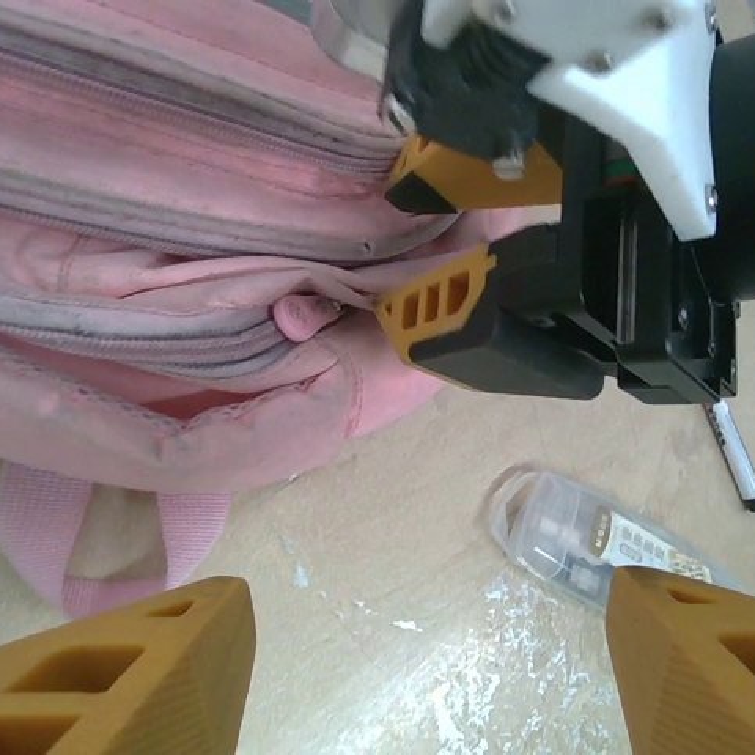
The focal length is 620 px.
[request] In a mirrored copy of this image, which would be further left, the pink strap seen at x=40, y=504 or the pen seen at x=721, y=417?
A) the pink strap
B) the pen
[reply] B) the pen
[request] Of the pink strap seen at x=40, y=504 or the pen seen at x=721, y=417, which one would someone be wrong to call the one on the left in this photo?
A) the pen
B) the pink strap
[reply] A) the pen
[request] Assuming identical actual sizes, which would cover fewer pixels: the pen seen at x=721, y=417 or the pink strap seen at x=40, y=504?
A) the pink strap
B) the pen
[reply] B) the pen
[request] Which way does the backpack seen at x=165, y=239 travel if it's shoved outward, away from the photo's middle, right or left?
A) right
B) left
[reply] B) left
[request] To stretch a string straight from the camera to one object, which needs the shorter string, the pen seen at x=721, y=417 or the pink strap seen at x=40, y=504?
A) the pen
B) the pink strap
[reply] B) the pink strap
